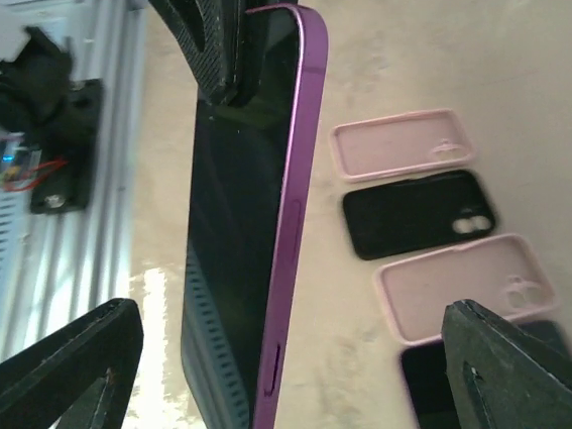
(1) In the image from the wrist camera, what shift lines the gripper up on the purple phone case at (313, 32), in centimetres? Roughly is fine. Tell me briefly.
Solution: Translate 0 centimeters to the right and 6 centimeters up.
(2) Robot, is the pink case at (423, 140) under 90 centimeters from your finger tips? True or false?
Solution: true
(3) What's the forward offset of the purple phone case at (313, 32) from the fingertips along the tool axis, in centimetres? Roughly is fine. Tell me briefly.
Solution: 2 centimeters ahead.
